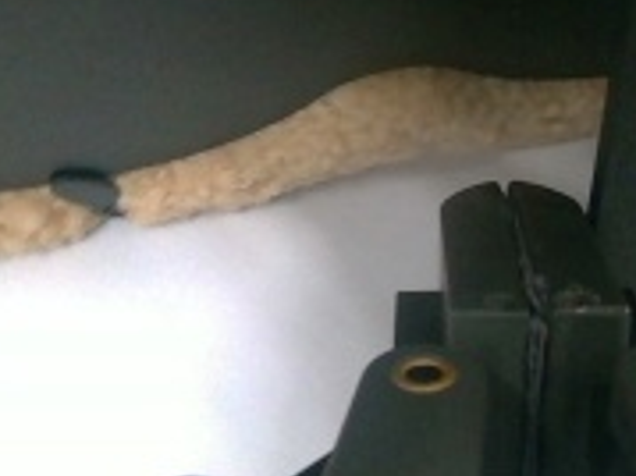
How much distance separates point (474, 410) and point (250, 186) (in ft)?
0.30

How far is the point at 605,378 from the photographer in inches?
3.12

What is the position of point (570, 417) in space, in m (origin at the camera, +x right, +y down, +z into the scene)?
(0.027, 0.019, 0.081)

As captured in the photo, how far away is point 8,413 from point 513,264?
0.10 meters

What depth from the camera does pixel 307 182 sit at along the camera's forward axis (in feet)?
0.51

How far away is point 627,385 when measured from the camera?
0.07 m

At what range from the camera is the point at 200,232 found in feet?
0.51

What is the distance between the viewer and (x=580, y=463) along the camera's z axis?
83mm

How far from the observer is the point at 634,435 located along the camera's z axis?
67mm

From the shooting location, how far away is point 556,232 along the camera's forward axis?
0.299 feet

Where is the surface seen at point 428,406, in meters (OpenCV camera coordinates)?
(0.010, 0.015, 0.069)

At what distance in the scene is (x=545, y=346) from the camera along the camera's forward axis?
7.9cm

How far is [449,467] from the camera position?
6.2cm

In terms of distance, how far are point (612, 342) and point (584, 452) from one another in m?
0.01

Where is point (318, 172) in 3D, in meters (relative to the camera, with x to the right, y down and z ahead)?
(0.000, -0.013, 0.153)
